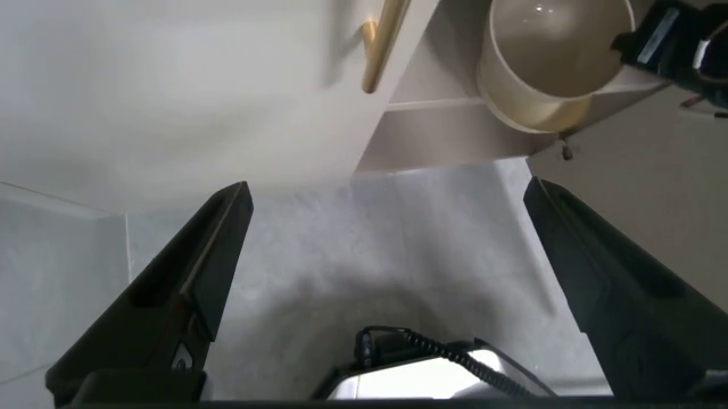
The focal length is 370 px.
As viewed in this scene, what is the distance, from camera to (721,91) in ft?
0.909

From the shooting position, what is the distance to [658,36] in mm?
289

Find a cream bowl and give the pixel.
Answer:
[551,51]

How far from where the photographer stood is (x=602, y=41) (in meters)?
0.379

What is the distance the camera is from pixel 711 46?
273mm

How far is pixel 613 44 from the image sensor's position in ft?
1.207

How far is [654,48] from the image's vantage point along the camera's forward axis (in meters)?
0.294
